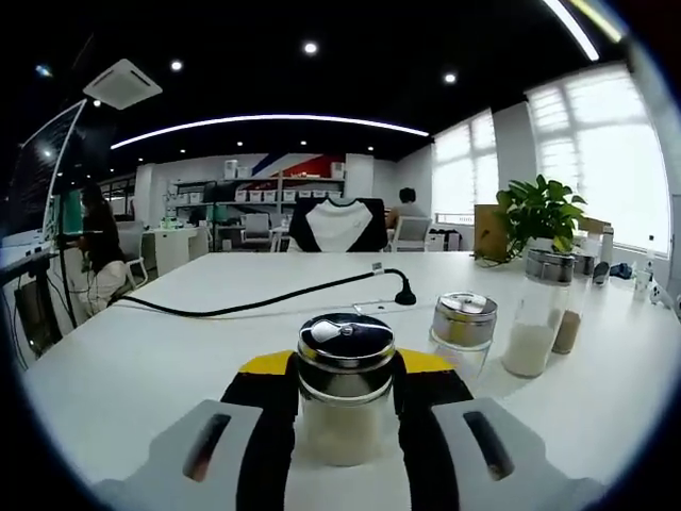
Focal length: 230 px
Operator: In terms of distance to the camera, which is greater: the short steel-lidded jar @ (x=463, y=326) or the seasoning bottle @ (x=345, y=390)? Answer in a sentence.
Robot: Comparing the short steel-lidded jar @ (x=463, y=326) with the seasoning bottle @ (x=345, y=390), the object at greater depth is the short steel-lidded jar.
